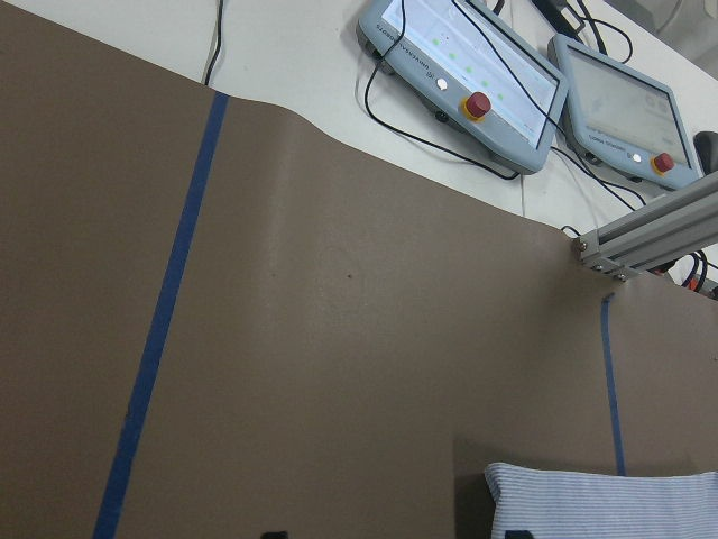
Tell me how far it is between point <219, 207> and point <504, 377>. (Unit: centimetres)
They're about 25.9 centimetres apart.

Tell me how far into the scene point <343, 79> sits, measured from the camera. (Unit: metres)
Around 0.605 metres.

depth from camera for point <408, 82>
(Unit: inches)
Approximately 24.6 inches.

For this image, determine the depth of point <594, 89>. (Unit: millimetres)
It's roughly 820 millimetres from the lens.

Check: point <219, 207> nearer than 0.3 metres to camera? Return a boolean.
False

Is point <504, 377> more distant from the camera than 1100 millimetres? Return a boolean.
False

